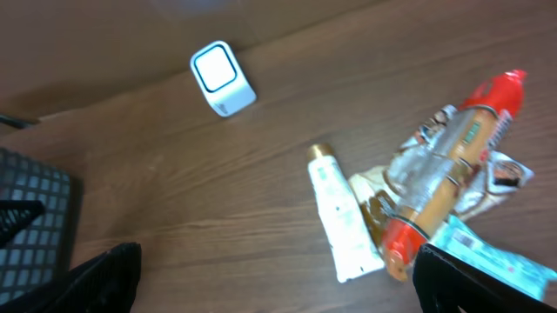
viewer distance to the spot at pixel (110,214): 24.8 in.
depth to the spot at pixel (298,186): 19.9 in.
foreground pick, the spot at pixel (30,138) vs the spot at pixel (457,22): The spot at pixel (457,22).
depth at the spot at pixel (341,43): 22.5 in.
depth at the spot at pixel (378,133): 19.2 in.
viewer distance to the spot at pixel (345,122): 20.3 in.
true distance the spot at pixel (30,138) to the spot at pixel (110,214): 17.4 in.
